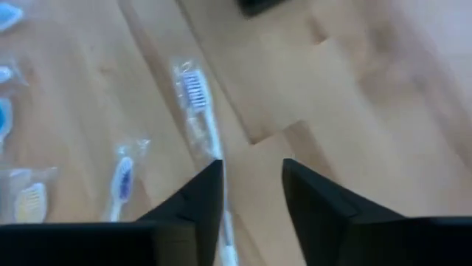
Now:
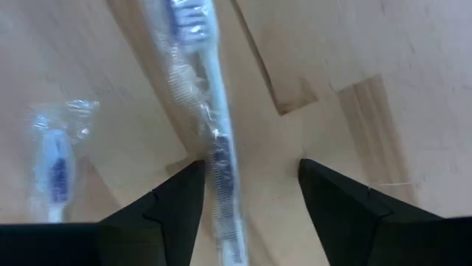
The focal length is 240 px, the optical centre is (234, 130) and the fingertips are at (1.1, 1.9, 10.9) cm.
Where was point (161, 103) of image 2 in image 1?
[183, 137]
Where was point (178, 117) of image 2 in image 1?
[192, 147]
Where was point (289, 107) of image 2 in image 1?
[256, 140]
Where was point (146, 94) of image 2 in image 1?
[174, 132]
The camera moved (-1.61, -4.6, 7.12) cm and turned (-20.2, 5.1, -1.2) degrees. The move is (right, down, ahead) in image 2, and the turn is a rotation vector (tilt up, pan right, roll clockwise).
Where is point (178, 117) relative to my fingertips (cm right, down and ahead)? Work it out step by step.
In image 1: (192, 147)
Lens distortion: small
With the camera's turn undone = (192, 147) rotated by (20.2, -5.1, 1.2) degrees = (168, 59)
Shift in y = 59 - 117 = -58 px
Pixels from centre = 59 - 130 = -71 px
Depth = (focal length × move down - pixels from centre × move ahead) / shift = (240 × (-4.6) - (-71) × 7.12) / (-58) = (-1104 - (-505.52)) / (-58) = -598.48 / (-58) = 10.3 cm
Right of the camera = (x - centre x) × depth / focal length = (178 - 234) × 10.3 / 240 = -2.4 cm
Down from the camera = (y - centre y) × depth / focal length = (117 - 130) × 10.3 / 240 = -0.6 cm
Offset = (right, down, depth) - fingertips = (-2.4, -0.6, 10.3) - (1.1, 1.9, 10.9) = (-3.5, -2.5, -0.6) cm
Between the fingers? no
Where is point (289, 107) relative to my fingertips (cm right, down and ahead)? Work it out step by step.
In image 1: (256, 140)
Lens distortion: small
With the camera's turn undone = (256, 140) rotated by (20.2, -5.1, 1.2) degrees = (236, 53)
Shift in y = 53 - 107 = -54 px
Pixels from centre = 53 - 130 = -77 px
Depth = (focal length × move down - pixels from centre × move ahead) / shift = (240 × (-4.6) - (-77) × 7.12) / (-54) = (-1104 - (-548.24)) / (-54) = -555.76 / (-54) = 10.3 cm
Right of the camera = (x - centre x) × depth / focal length = (289 - 234) × 10.3 / 240 = 2.4 cm
Down from the camera = (y - centre y) × depth / focal length = (107 - 130) × 10.3 / 240 = -1.0 cm
Offset = (right, down, depth) - fingertips = (2.4, -1.0, 10.3) - (1.1, 1.9, 10.9) = (1.3, -2.9, -0.6) cm
Between the fingers? no
